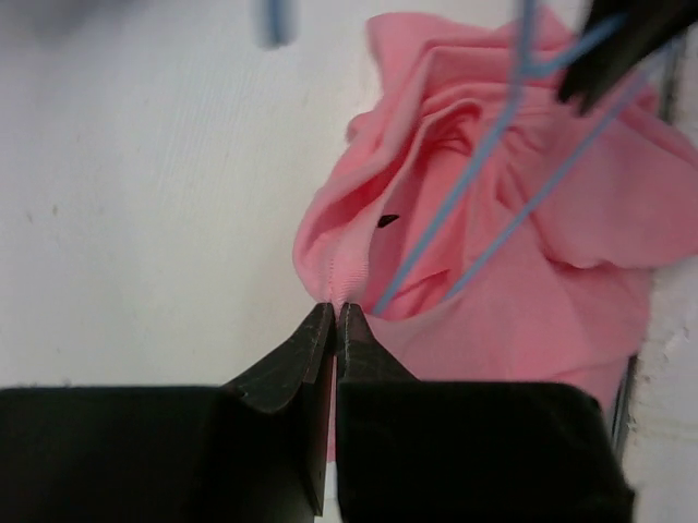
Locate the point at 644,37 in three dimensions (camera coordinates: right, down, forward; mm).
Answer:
(102, -76, 147)

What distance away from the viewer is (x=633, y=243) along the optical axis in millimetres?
273

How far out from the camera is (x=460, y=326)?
300mm

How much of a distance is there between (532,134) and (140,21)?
357 millimetres

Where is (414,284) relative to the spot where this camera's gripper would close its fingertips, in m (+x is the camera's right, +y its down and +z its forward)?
(0.052, 0.002, 0.158)

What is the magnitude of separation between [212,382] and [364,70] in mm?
293

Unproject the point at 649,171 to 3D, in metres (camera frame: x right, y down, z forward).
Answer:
(0.193, -0.056, 0.274)

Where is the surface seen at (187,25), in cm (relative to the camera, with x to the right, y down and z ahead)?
(-14.6, -21.0, 38.4)

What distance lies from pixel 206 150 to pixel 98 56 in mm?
143

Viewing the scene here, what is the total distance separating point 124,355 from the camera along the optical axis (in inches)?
14.73

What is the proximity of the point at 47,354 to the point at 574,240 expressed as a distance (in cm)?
44.6

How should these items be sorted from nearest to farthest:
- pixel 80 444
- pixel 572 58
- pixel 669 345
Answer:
pixel 80 444 < pixel 572 58 < pixel 669 345

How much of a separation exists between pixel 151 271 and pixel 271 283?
110 millimetres

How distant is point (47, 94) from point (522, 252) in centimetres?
44.2

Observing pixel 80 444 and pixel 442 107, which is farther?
pixel 442 107

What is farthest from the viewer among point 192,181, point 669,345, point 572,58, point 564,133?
point 192,181

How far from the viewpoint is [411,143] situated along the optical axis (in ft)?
0.967

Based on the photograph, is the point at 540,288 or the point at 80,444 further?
the point at 540,288

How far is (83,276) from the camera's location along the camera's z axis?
0.384m

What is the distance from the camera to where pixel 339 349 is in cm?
10.4

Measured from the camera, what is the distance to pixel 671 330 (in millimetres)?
311

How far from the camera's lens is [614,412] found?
31.4 centimetres

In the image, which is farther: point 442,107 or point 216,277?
point 216,277

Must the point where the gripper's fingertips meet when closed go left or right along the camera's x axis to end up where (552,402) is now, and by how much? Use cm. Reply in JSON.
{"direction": "right", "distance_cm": 2.2}

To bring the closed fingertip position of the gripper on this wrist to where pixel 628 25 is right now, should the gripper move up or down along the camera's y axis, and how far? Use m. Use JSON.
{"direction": "up", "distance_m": 0.097}

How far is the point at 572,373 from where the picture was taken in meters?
0.291

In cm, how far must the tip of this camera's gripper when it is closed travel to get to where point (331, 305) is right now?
0.5
